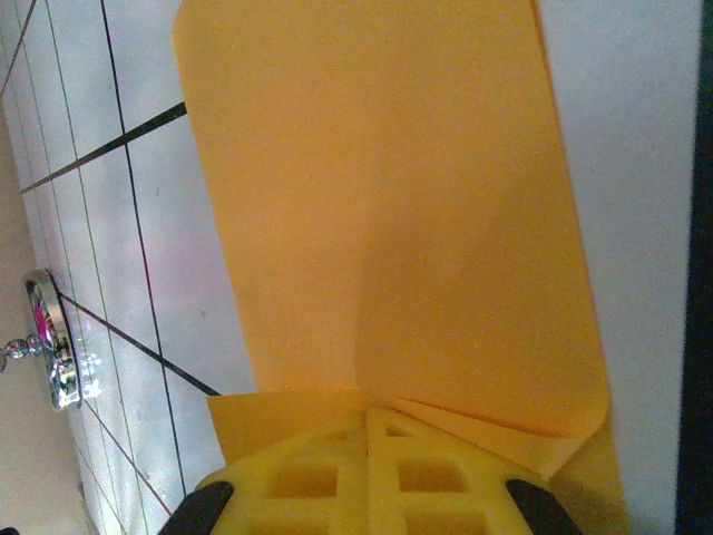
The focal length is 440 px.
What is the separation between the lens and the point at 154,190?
0.170 metres

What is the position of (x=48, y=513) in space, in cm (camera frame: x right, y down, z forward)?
(-41.1, 32.2, 58.3)

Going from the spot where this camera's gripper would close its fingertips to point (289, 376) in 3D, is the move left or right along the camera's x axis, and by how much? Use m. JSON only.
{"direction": "left", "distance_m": 0.020}

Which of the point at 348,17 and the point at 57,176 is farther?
the point at 57,176

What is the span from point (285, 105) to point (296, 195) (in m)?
0.021

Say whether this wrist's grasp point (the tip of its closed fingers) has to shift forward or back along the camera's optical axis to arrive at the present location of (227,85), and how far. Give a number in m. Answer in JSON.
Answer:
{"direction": "forward", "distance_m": 0.024}

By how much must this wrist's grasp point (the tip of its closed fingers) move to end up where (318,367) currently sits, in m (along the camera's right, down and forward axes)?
(-0.012, -0.011, 0.017)

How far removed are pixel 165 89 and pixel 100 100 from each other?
81 millimetres

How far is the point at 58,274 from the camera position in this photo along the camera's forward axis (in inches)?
15.39

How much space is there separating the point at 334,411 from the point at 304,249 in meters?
0.040

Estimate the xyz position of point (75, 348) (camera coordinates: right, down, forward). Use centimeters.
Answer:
(-25.4, 6.9, 39.4)

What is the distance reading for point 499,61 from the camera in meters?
0.061

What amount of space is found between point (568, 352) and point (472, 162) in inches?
1.22

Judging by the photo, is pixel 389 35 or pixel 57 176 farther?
pixel 57 176

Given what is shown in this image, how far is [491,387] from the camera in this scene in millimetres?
73

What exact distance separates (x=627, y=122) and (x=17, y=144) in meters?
0.554

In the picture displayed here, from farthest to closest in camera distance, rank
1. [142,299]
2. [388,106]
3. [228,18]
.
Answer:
[142,299]
[228,18]
[388,106]

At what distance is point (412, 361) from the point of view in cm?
8.6

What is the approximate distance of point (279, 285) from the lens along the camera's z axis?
116 millimetres

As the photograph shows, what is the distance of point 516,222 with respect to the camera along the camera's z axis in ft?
0.209

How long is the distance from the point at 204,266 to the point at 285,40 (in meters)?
0.080

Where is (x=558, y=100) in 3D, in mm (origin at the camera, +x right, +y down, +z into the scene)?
(26, -22, 56)

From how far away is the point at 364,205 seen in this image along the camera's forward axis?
0.088 meters

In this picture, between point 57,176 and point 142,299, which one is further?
point 57,176

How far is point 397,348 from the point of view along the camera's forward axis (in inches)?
3.50

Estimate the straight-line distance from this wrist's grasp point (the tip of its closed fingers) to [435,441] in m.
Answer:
0.023

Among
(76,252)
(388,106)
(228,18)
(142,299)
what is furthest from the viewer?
(76,252)
